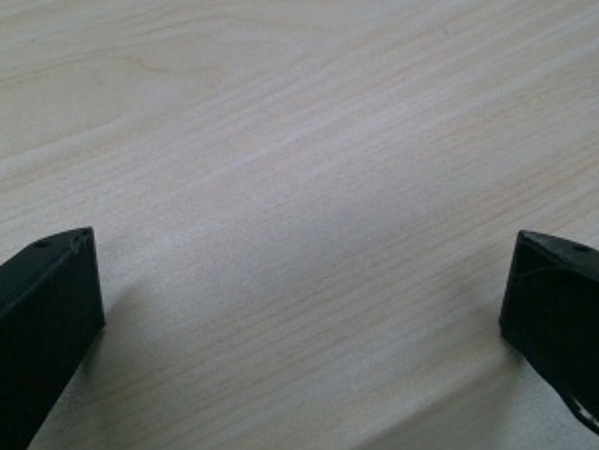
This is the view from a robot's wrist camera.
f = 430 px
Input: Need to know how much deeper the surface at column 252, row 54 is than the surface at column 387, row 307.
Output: 3.2 centimetres
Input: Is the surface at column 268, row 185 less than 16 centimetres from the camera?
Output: Yes
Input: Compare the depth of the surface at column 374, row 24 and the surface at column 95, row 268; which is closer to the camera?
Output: The surface at column 95, row 268
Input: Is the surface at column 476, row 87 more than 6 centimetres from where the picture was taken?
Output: Yes
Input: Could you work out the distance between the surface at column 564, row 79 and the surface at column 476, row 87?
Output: 2.9 centimetres
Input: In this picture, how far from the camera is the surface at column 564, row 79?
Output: 14.1 centimetres
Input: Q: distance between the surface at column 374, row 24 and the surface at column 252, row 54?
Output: 4.3 centimetres
